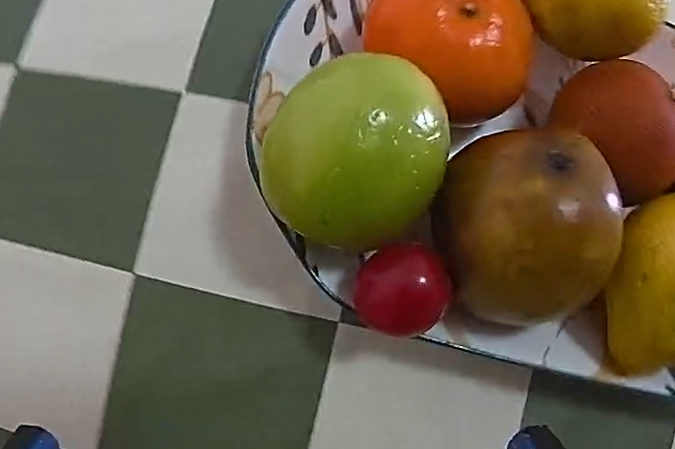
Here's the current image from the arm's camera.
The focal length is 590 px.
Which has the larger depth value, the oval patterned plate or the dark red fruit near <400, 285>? oval patterned plate
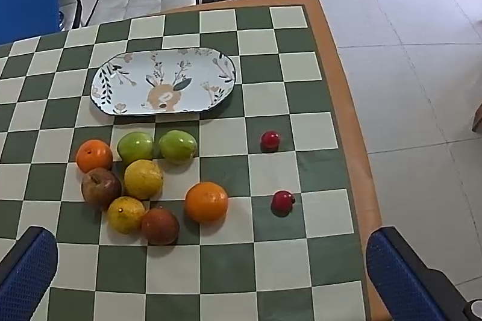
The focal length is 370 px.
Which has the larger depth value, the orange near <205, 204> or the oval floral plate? oval floral plate
